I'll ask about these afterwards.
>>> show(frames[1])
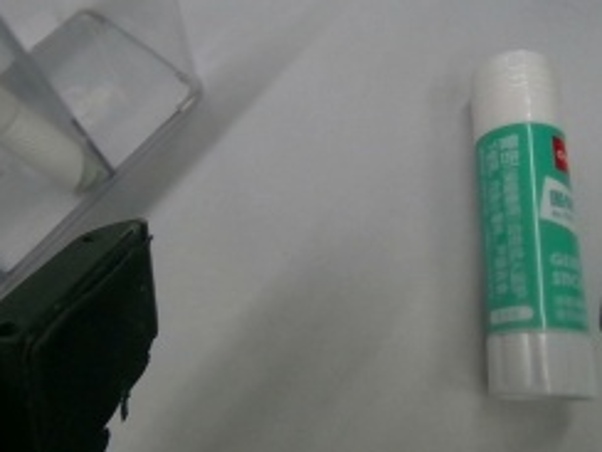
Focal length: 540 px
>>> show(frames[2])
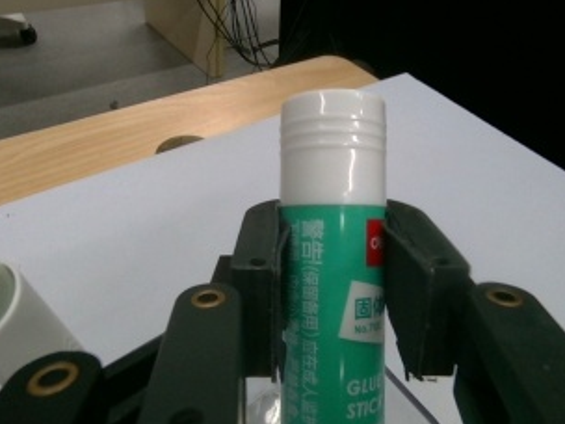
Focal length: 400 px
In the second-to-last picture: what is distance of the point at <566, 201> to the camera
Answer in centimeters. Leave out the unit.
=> 14.0
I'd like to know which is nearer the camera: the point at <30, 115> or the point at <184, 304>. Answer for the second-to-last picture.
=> point at <30, 115>
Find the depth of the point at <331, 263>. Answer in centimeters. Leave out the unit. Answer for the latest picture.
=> 7.6
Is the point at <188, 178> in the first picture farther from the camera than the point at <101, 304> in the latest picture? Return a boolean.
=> False
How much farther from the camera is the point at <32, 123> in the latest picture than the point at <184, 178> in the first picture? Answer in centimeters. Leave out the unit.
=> 108.8
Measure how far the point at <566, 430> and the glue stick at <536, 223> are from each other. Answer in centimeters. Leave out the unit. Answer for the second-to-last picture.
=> 5.7
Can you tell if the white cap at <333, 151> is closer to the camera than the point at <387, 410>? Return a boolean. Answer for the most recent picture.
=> True
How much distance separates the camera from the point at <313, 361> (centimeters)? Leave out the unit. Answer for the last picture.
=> 7.6
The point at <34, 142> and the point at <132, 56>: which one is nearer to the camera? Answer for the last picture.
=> point at <34, 142>
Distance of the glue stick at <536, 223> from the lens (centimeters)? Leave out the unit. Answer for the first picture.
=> 13.6
